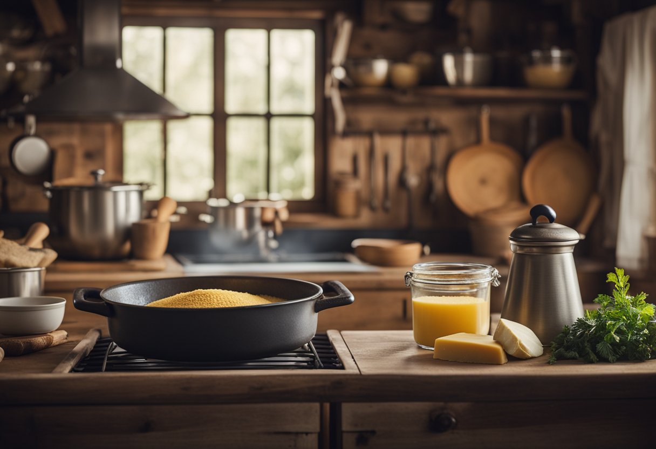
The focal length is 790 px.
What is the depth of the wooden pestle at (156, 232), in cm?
334.0
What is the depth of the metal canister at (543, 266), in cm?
159.5
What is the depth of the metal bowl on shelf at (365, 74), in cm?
382.6
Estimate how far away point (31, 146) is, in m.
3.793
